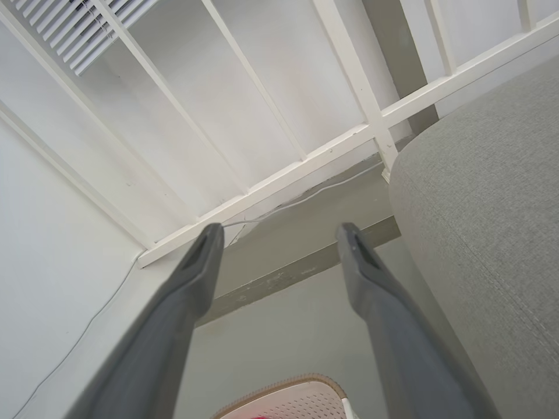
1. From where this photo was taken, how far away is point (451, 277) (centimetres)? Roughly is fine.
30
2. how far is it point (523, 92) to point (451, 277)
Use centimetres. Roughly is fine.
24
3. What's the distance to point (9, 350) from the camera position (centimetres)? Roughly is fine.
75
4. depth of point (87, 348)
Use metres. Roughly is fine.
0.87
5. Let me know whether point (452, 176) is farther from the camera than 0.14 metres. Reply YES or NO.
YES.
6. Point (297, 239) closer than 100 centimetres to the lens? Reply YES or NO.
YES.
